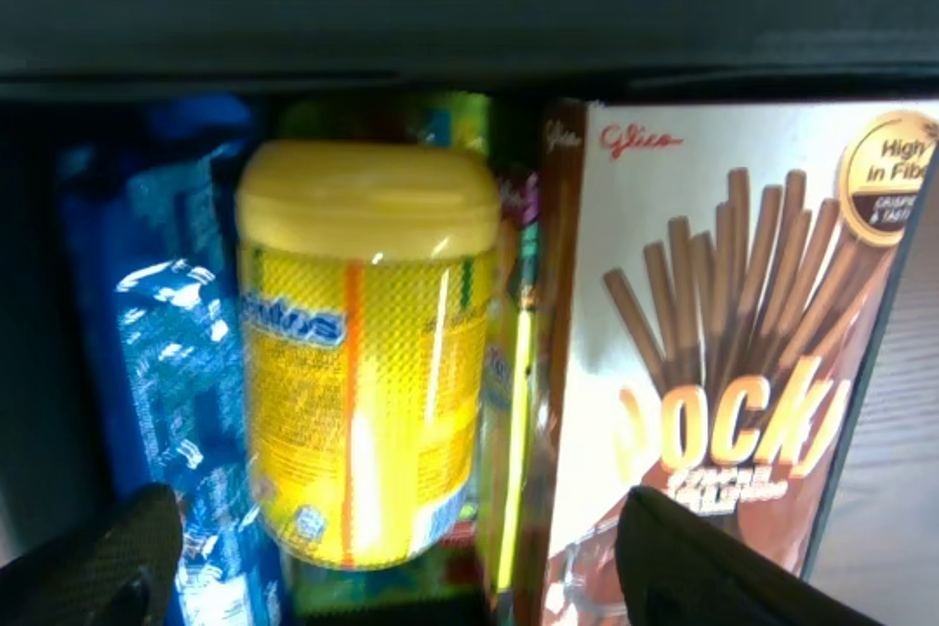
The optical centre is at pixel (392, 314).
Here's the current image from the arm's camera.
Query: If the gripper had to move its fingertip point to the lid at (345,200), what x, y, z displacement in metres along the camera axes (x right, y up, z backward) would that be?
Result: (-0.008, 0.054, -0.005)
